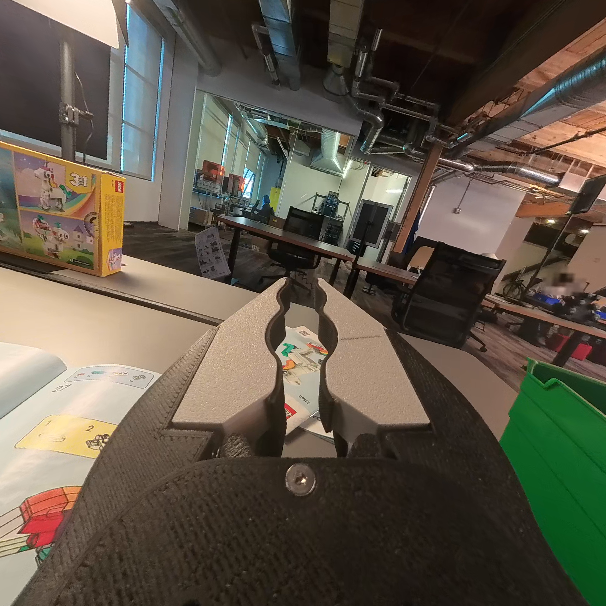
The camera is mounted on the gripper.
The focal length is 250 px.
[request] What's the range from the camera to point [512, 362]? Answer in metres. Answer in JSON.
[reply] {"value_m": 2.97}
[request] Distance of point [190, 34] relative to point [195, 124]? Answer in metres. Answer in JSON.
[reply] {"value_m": 1.30}
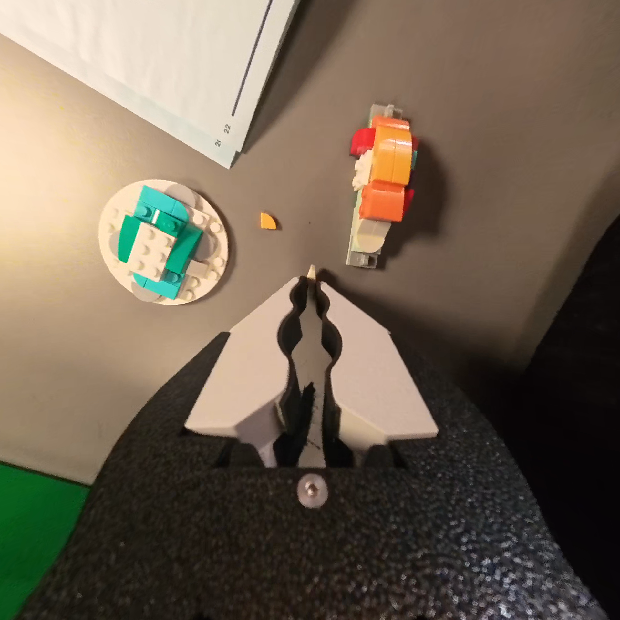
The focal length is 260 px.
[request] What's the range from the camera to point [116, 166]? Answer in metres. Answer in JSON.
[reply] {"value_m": 0.13}
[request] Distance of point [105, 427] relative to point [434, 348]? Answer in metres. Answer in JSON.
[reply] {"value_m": 0.22}
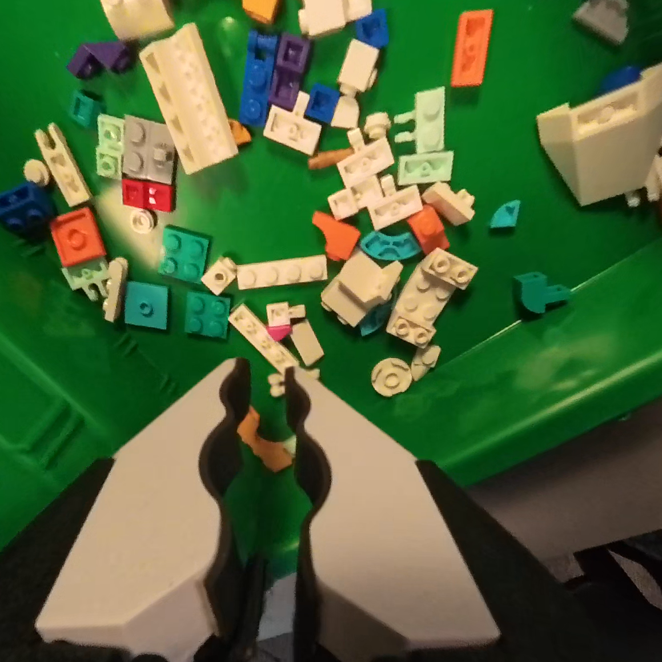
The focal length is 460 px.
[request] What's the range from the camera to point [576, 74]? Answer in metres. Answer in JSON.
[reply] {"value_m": 0.16}
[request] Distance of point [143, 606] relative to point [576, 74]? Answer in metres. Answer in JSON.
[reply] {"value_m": 0.18}
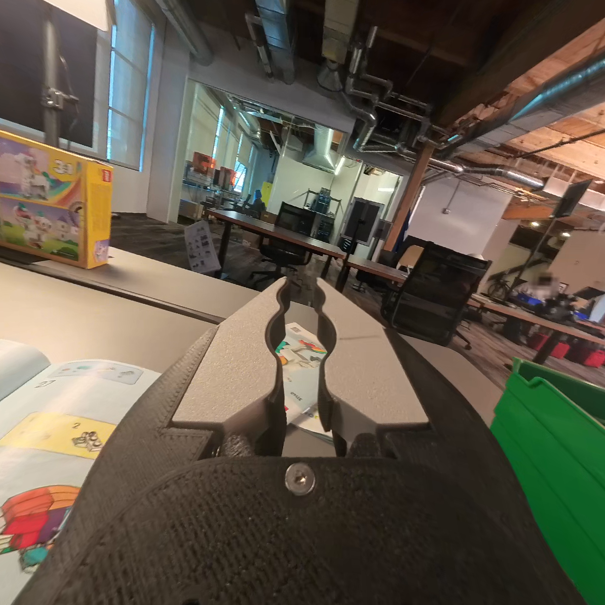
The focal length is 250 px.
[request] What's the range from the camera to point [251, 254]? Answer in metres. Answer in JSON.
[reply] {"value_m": 4.44}
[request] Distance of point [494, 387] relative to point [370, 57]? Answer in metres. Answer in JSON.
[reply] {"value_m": 4.82}
